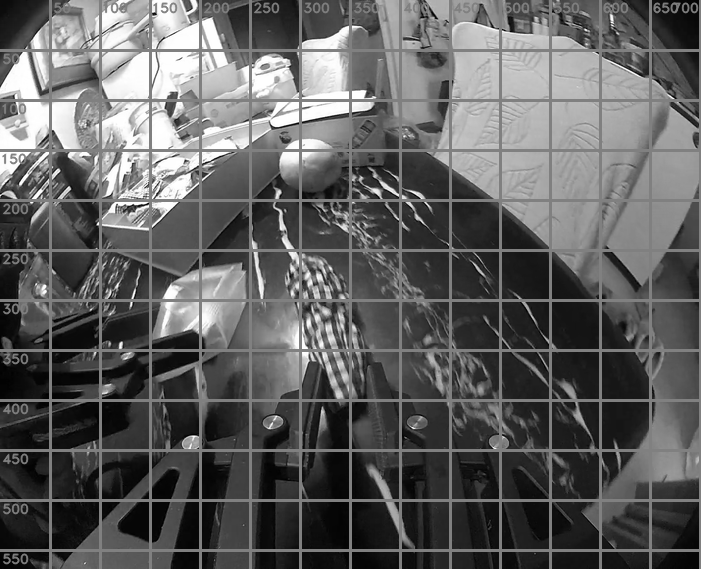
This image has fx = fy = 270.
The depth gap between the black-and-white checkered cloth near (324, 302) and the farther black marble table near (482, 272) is 22 millimetres.
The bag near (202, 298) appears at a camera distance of 144 millimetres.
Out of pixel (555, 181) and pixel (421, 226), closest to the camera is pixel (421, 226).
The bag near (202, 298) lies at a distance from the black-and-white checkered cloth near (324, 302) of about 75 millimetres.
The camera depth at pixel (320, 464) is 111 millimetres.
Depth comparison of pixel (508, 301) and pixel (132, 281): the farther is pixel (132, 281).
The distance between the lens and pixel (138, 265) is 250 millimetres.
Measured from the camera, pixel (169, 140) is 384 millimetres away.
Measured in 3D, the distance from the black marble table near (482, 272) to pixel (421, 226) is 60 millimetres.
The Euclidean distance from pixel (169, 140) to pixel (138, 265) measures 324 millimetres.
